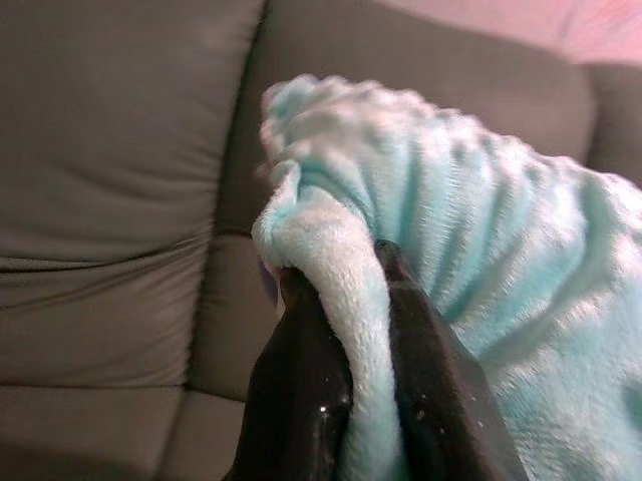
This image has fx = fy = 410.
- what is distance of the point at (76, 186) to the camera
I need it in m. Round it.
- 0.51 m
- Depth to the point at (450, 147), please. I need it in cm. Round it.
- 11 cm
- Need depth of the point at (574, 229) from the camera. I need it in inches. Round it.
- 4 in
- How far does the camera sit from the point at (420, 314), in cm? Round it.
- 7 cm
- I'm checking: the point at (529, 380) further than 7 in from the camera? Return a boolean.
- false
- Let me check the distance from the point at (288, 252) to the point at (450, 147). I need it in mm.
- 62 mm
